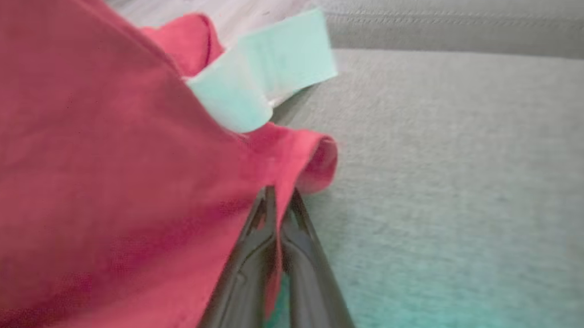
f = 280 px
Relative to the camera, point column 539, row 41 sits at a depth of 28.6 cm.
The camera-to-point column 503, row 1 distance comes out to 29.2 cm.
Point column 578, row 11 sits 27.0 cm from the camera.
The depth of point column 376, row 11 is 33.4 cm.
